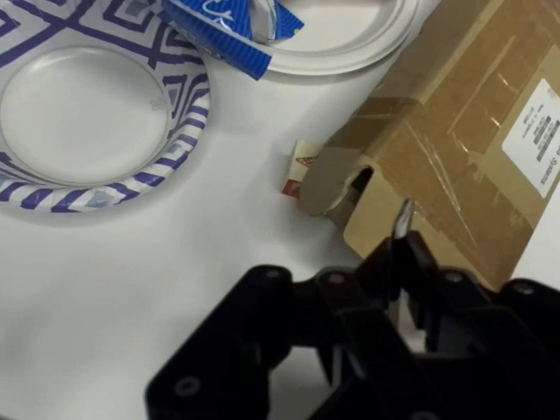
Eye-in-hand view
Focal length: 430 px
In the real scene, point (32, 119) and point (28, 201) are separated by 7.4 cm, point to point.
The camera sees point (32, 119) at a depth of 28.3 cm.
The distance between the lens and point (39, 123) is 28.3 cm.
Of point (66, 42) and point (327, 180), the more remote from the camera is point (66, 42).
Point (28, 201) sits 23.6 cm from the camera.
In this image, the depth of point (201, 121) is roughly 26.6 cm.
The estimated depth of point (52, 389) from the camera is 24.4 cm.
